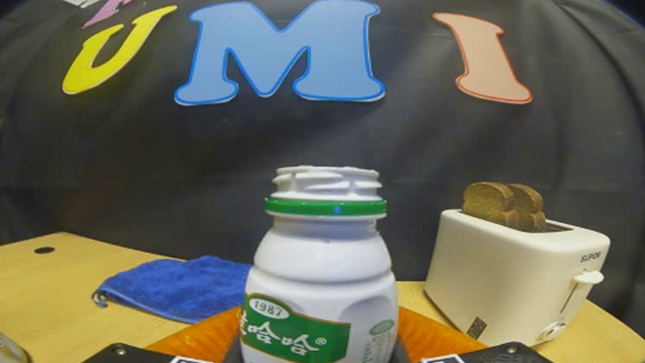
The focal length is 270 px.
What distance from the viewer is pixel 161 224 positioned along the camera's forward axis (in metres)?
0.450

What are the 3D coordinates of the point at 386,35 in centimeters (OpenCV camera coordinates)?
(12.5, -31.7, 39.7)

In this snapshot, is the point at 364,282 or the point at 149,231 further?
the point at 149,231

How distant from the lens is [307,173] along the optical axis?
0.088 meters

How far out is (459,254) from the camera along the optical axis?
315mm

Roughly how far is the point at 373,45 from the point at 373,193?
429 millimetres

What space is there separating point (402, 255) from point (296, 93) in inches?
14.31

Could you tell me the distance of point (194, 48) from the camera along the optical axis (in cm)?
40.9

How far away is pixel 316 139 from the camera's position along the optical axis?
0.423 metres

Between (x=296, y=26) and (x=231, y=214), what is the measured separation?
1.382ft

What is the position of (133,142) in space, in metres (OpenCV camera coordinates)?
(-0.386, -0.110, 0.435)

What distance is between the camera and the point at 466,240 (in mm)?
306

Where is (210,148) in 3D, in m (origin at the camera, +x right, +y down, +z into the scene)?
(-0.195, -0.070, 0.431)

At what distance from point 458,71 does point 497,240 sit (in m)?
0.356

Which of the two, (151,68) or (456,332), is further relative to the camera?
(151,68)

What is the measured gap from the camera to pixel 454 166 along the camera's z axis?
41.5 cm

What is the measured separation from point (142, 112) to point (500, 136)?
0.711 m

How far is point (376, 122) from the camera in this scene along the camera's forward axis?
416 mm

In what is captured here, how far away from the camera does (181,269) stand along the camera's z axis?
33.4cm

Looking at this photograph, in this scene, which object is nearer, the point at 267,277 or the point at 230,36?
the point at 267,277

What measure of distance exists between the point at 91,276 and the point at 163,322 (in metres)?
0.223
